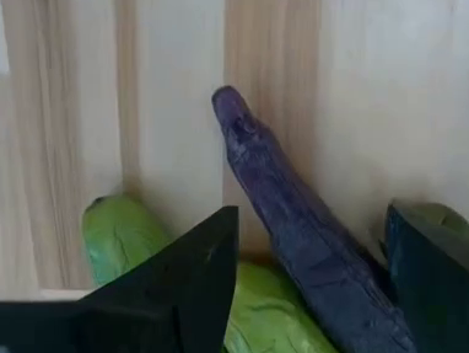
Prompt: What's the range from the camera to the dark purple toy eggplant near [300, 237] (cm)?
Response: ~15.0 cm.

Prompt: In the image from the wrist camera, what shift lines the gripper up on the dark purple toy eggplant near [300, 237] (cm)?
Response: 0.1 cm to the left, 2.6 cm down.

